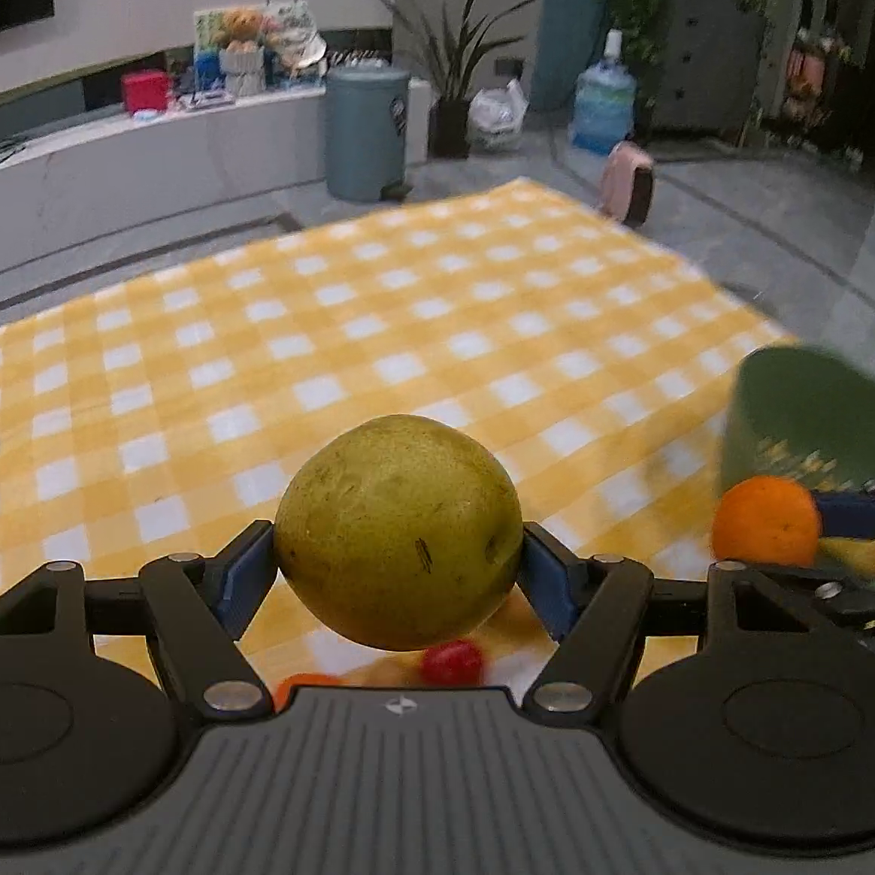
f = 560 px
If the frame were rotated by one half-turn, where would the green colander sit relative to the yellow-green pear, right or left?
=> Left.
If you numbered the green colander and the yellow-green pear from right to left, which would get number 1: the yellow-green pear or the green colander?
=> The green colander.
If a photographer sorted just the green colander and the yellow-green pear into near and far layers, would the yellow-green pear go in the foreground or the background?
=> The foreground.
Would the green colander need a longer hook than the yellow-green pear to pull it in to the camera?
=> Yes.
